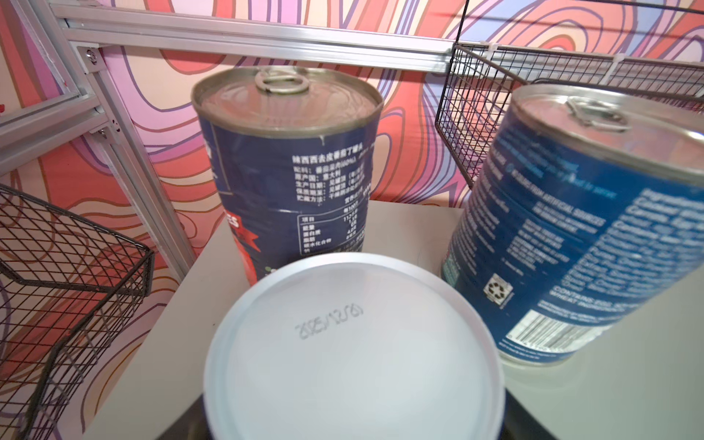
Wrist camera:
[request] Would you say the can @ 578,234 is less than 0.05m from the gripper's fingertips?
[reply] no
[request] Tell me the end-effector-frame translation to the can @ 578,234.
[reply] right by 0.079m, then up by 0.043m, then forward by 0.012m
